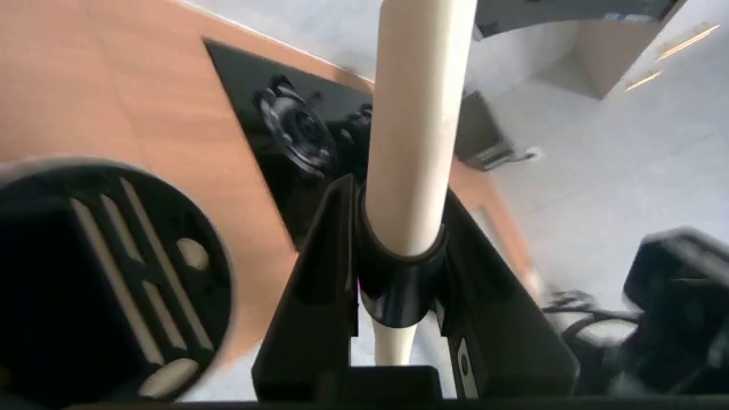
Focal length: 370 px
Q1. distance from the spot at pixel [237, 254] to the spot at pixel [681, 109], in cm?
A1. 193.9 cm

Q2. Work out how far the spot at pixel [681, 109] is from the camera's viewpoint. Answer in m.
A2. 1.566 m

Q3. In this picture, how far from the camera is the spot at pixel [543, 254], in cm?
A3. 184.4 cm

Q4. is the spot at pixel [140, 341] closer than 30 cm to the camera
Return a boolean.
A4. True

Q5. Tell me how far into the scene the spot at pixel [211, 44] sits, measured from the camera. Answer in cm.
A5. 57.8 cm

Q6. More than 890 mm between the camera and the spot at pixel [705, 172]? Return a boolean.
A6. True

